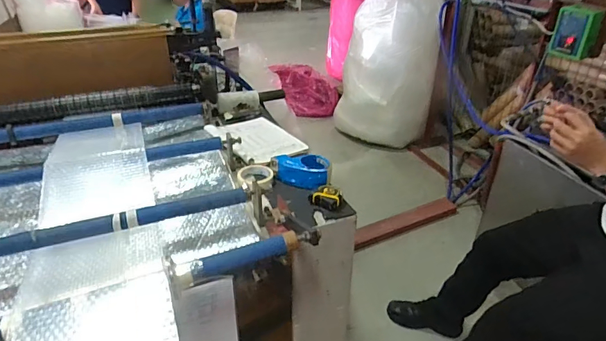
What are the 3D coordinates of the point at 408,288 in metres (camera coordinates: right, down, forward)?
(0.428, 0.482, 1.662)

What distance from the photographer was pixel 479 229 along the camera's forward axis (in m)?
1.972

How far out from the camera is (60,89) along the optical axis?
4.477ft

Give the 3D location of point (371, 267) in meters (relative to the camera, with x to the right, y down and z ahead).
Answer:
(0.289, 0.413, 1.729)

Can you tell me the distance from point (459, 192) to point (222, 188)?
1822 mm

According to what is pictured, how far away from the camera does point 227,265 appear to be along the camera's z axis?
72.6cm

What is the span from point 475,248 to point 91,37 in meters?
1.510

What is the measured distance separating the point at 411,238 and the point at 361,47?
53.98 inches

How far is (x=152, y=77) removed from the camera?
4.798 feet

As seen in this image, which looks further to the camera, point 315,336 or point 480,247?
point 480,247

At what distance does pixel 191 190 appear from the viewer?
1058mm

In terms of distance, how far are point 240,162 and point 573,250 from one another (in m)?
0.953

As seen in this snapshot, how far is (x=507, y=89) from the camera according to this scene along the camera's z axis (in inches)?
103.59

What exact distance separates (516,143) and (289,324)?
1.248 metres

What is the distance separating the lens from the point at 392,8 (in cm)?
244.3

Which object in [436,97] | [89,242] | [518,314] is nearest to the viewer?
[89,242]

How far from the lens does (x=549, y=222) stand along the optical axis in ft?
3.901

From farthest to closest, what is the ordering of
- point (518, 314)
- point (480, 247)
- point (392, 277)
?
point (392, 277) > point (480, 247) > point (518, 314)

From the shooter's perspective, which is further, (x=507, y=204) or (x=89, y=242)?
(x=507, y=204)

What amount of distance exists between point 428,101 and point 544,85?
67.0 centimetres

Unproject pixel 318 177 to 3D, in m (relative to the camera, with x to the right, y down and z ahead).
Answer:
(0.041, 0.017, 1.064)

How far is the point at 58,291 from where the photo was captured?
0.658 metres

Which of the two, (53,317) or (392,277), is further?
(392,277)
